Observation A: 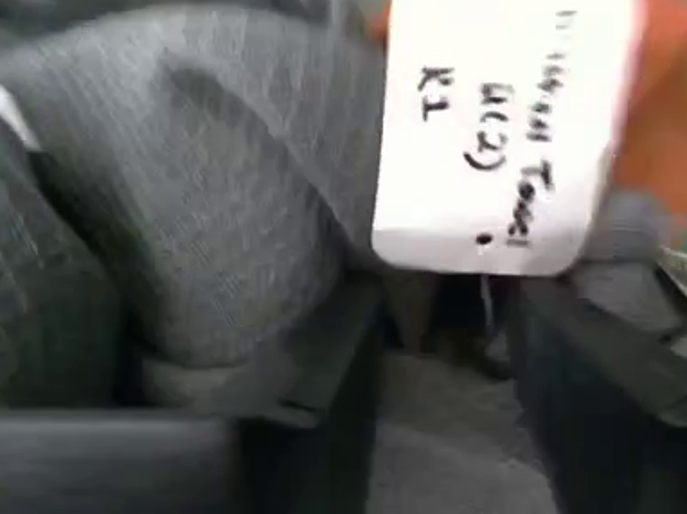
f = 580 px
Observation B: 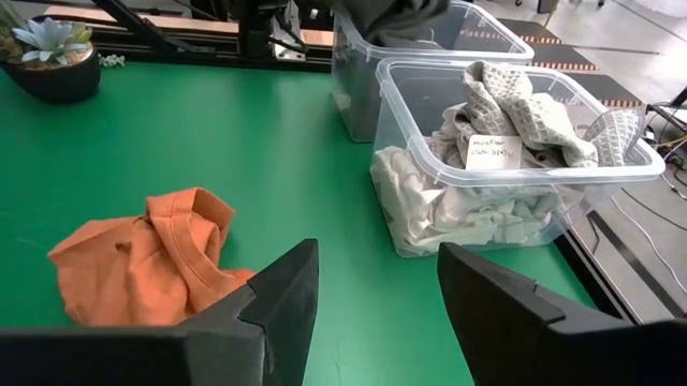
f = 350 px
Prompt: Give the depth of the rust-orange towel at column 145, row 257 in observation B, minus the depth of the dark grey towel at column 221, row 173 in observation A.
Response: 14.8 centimeters

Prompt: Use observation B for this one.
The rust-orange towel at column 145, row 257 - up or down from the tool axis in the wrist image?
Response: Down

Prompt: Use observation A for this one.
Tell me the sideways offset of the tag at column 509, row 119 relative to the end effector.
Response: 0.8 centimeters to the right

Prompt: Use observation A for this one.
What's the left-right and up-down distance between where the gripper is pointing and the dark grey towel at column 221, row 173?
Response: 3.7 centimeters to the left, then 2.6 centimeters up

